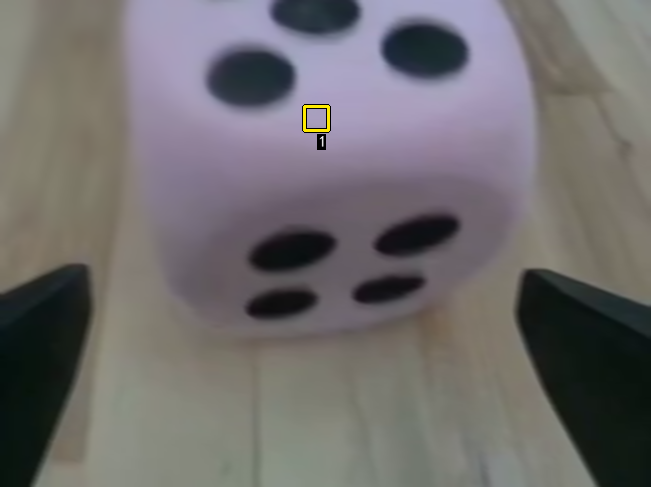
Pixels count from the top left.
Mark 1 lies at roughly 9.9 cm from the camera.
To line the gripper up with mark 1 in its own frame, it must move 3.2 cm up.
